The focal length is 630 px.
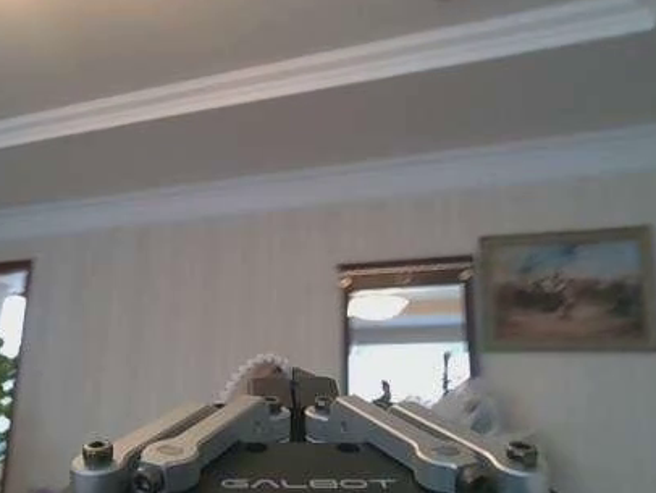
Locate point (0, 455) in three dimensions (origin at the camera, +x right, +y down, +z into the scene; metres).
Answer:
(-2.252, 1.444, 4.138)

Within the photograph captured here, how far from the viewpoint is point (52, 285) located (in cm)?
437.5

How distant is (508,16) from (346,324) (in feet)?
5.79

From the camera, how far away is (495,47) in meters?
2.70

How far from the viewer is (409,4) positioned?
2.56 metres

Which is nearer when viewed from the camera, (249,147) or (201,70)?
(201,70)

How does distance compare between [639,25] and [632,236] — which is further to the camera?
[632,236]

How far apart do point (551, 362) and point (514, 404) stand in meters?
0.28

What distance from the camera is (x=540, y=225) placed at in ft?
11.38

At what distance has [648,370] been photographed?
315.4 centimetres

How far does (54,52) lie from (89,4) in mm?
446

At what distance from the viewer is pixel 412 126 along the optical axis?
3.34 meters

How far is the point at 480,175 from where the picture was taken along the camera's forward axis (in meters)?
3.63

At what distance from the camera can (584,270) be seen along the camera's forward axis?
3.35 meters

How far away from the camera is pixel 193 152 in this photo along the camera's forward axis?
11.858 ft

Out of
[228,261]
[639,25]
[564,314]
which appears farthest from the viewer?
[228,261]

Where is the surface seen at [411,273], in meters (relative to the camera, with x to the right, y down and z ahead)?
(0.447, 0.149, 3.545)

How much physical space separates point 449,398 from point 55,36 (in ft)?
7.99

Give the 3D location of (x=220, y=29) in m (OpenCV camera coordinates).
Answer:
(-0.463, -0.935, 2.685)

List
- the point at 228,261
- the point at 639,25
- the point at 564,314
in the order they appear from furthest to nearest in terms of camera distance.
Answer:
the point at 228,261 → the point at 564,314 → the point at 639,25

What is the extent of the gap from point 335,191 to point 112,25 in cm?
170.1

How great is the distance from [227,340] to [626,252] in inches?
87.50
